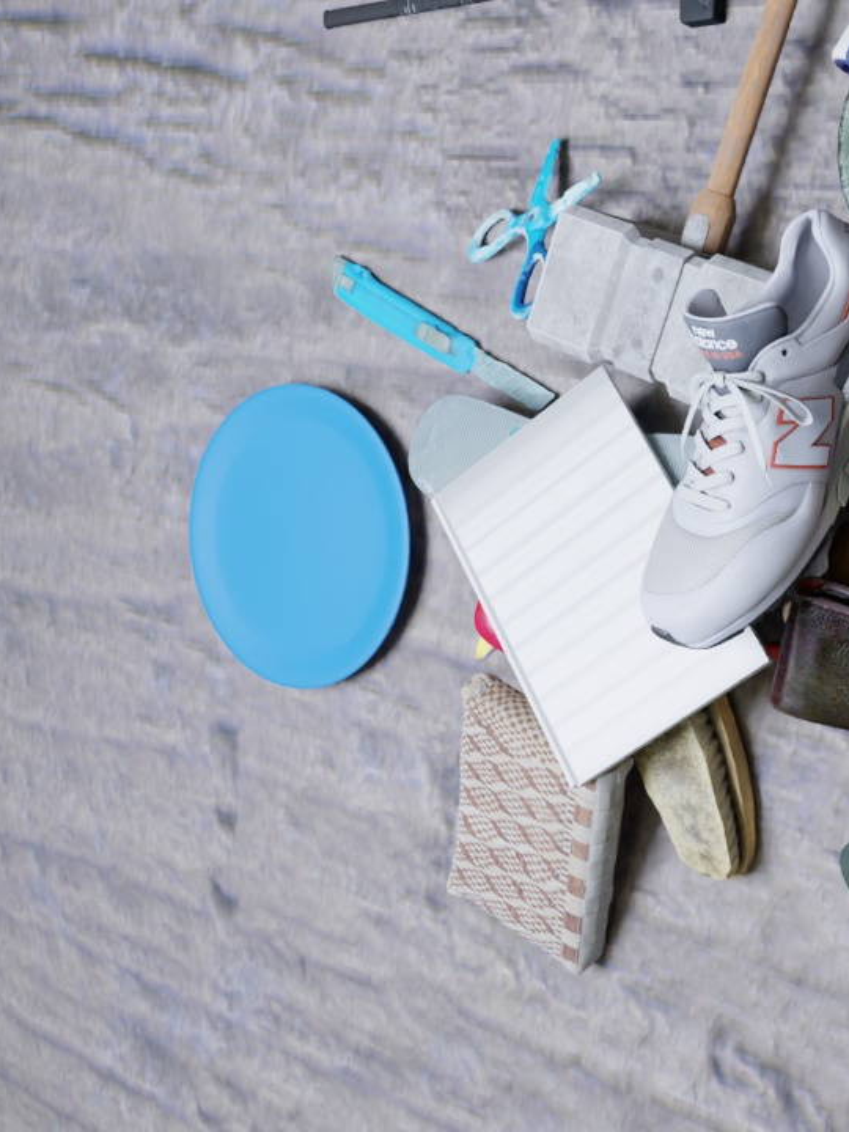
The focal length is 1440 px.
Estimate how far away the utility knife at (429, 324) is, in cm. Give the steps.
Edges: (331, 270), (543, 408)
Physical size across the view ≈ 17.5 cm
Apparent size = √((543 - 331)² + (408 - 270)²) = 253 px
Depth = focal length · physical size / apparent size = 1440 · 17.5 / 253 = 99.6 cm
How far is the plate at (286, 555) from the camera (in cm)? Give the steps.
Edges: (299, 383), (299, 690)
Physical size across the view ≈ 22.8 cm
Apparent size = 690 - 383 = 307 px
Depth = focal length · physical size / apparent size = 1440 · 22.8 / 307 = 106.9 cm
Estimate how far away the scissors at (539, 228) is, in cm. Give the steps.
Edges: (595, 172), (514, 318)
Physical size across the view ≈ 10.6 cm
Apparent size = √((595 - 514)² + (318 - 172)²) = 167 px
Depth = focal length · physical size / apparent size = 1440 · 10.6 / 167 = 91.4 cm
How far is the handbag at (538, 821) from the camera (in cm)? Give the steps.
Edges: (475, 675), (579, 971)
Physical size across the view ≈ 20.2 cm
Apparent size = √((579 - 475)² + (971 - 675)²) = 314 px
Depth = focal length · physical size / apparent size = 1440 · 20.2 / 314 = 92.6 cm
